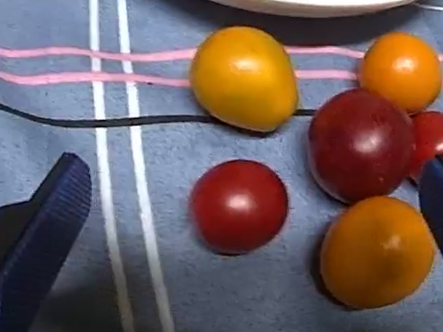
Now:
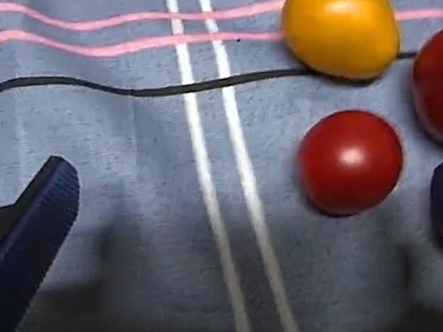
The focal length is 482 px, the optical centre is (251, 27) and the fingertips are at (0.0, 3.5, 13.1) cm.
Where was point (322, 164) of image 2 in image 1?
[211, 207]
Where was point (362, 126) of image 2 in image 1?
[253, 176]
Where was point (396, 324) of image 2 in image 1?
out of view
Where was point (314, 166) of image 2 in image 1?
[204, 208]
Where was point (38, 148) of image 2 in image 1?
out of view
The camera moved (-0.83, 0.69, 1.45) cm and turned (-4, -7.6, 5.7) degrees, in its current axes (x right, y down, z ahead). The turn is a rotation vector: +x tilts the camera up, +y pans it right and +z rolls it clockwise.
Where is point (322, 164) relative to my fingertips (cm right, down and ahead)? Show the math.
Same point in image 1: (211, 207)
Lens distortion: too large to triangulate
Estimated depth: about 13.1 cm
Right of the camera: about 2.0 cm
Down from the camera: about 3.9 cm
From the fingertips = (right, down, depth) - fingertips = (2.0, 3.9, 13.1) - (0.0, 3.5, 13.1) = (2.0, 0.4, 0.0) cm
Between the fingers? maybe
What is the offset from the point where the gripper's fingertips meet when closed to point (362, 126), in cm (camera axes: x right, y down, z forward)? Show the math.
Same point in image 1: (253, 176)
Lens distortion: too large to triangulate
Estimated depth: about 13.5 cm
Right of the camera: about 3.2 cm
Down from the camera: about 2.9 cm
From the fingertips = (right, down, depth) - fingertips = (3.2, 2.9, 13.5) - (0.0, 3.5, 13.1) = (3.2, -0.6, 0.4) cm
Between the fingers? maybe
